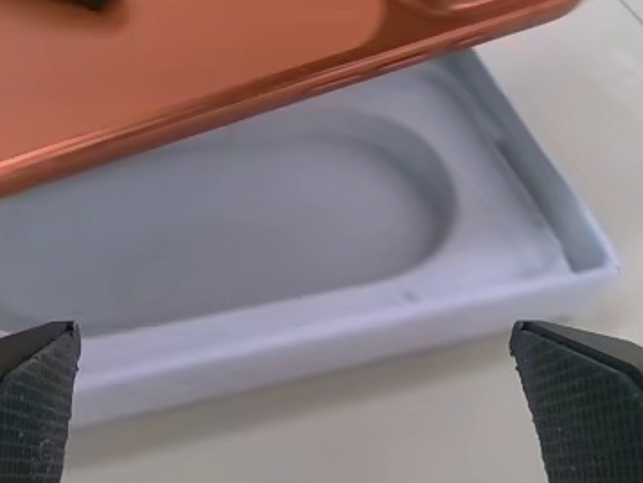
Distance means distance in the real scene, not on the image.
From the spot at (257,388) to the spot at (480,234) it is eight centimetres.
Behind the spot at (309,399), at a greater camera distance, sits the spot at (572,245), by four centimetres.
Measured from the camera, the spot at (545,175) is twenty-one centimetres away.
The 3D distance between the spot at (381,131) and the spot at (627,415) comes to fifteen centimetres.
